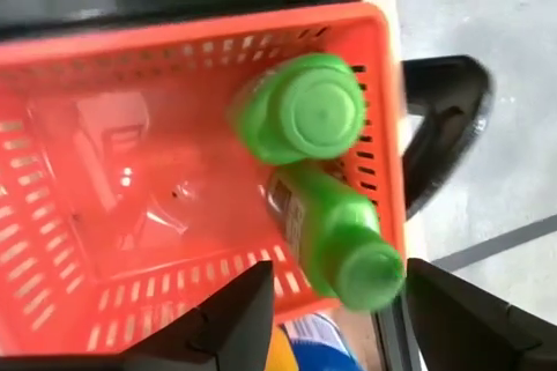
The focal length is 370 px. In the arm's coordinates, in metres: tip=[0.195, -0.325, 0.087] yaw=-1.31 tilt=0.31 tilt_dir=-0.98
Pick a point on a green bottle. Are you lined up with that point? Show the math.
Green bottle: pixel (331, 236)
Going straight down, the gripper lands at: (345, 271)
Offset right in the image ≈ -0.001 m
Offset up in the image ≈ 0.008 m
Image right, in the arm's axes = (cos(yaw), sin(yaw)) = (cos(-1.31), sin(-1.31)) = (0.258, -0.966)
Image up, in the arm's axes = (-sin(yaw), cos(yaw)) = (0.966, 0.258)
Move = offset right × image right + offset up × image up = -0.001 × (0.258, -0.966) + 0.008 × (0.966, 0.258) = (0.007, 0.003) m
New position = tip + move = (0.195, -0.325) + (0.007, 0.003) = (0.202, -0.322) m
Distance to move = √(0.007² + 0.003²) = 0.008 m
Lined up (within 0.02 m)? 0.008 < 0.02, so yes
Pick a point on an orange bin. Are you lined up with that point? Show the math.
Orange bin: pixel (60, 184)
Going straight down, the gripper lands at: (345, 271)
Offset right in the image ≈ -0.098 m
Offset up in the image ≈ 0.014 m
Image right, in the arm's axes = (cos(yaw), sin(yaw)) = (cos(-1.31), sin(-1.31)) = (0.258, -0.966)
Image up, in the arm's axes = (-sin(yaw), cos(yaw)) = (0.966, 0.258)
Move = offset right × image right + offset up × image up = -0.098 × (0.258, -0.966) + 0.014 × (0.966, 0.258) = (-0.012, 0.098) m
New position = tip + move = (0.195, -0.325) + (-0.012, 0.098) = (0.183, -0.227) m
Distance to move = √((-0.012)² + 0.098²) = 0.099 m
Lined up (within 0.02 m)? 0.099 ≥ 0.02, so no
